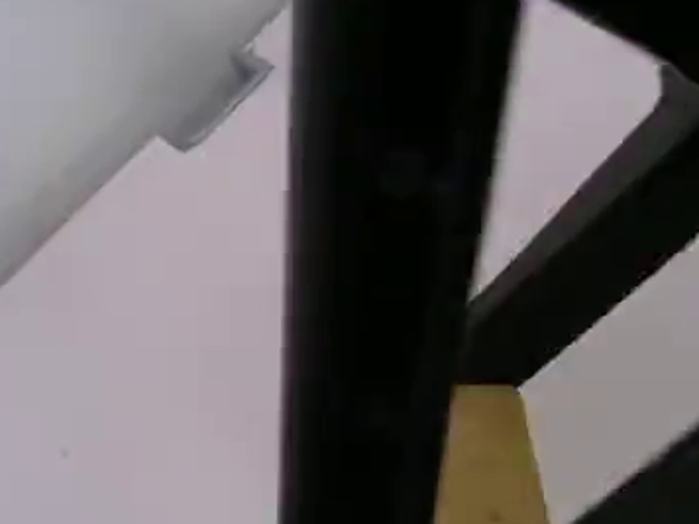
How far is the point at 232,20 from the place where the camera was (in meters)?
0.44

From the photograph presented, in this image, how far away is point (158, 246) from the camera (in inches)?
14.61

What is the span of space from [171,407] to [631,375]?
7.14 inches

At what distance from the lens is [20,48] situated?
1.242 feet

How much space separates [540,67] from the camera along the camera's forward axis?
33.9cm

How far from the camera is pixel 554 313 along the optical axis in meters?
0.09

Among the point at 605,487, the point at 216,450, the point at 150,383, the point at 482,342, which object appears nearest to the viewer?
the point at 482,342

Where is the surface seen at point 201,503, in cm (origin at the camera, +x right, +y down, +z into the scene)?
(-5.5, 9.1, 28.8)

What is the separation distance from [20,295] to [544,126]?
26.5 cm

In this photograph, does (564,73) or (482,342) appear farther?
(564,73)

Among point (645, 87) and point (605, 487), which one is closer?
point (605, 487)

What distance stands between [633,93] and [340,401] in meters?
0.31

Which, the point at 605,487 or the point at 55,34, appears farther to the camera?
the point at 55,34

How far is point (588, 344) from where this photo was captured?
263 mm

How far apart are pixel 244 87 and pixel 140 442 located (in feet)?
0.65

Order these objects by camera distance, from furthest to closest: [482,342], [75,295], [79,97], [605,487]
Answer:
[79,97] > [75,295] > [605,487] > [482,342]

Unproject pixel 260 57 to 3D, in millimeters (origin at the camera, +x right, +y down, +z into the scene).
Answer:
(-47, -109, 420)

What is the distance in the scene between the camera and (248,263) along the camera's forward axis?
0.34 m

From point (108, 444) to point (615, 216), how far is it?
0.917ft

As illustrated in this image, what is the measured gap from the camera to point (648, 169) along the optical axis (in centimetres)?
8.4

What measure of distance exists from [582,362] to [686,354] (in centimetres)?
3.4

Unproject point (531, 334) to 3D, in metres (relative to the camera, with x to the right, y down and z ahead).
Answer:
(0.022, 0.009, 0.090)

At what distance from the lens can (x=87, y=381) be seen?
34.3cm
